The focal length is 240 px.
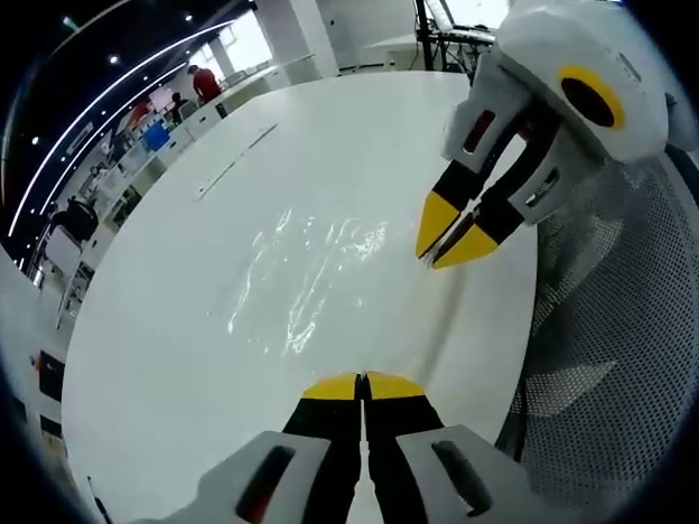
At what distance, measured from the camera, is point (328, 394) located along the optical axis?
84 millimetres

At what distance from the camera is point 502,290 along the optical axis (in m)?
0.181

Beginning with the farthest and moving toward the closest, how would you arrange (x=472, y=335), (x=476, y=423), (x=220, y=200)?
(x=220, y=200)
(x=472, y=335)
(x=476, y=423)

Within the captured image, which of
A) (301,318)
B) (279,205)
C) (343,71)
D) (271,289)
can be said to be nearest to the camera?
(301,318)

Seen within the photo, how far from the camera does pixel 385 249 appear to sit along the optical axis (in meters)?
0.238

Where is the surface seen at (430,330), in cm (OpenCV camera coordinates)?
(6.7, 5.7, 18.4)

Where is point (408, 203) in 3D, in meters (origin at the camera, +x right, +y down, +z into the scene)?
(0.068, -0.068, 0.264)

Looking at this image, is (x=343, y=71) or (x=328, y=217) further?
(x=343, y=71)

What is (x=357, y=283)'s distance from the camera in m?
0.226

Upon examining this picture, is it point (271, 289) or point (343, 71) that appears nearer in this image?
point (271, 289)

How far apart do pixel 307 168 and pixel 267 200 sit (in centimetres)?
8.4

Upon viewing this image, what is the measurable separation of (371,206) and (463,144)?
17.3cm

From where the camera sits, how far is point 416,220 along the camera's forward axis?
0.815ft

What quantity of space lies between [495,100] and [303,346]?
0.763ft

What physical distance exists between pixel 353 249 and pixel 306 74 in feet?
12.515

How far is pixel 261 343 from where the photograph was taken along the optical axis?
0.715ft

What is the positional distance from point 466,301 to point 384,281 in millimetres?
78

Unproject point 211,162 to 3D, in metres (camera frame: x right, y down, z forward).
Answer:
(-0.383, -0.273, 0.534)

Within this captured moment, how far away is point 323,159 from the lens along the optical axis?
1.197ft

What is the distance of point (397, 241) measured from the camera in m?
0.240

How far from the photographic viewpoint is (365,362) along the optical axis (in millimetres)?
184

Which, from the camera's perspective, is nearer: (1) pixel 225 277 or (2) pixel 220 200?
(1) pixel 225 277

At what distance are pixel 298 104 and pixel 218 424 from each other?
77.9cm
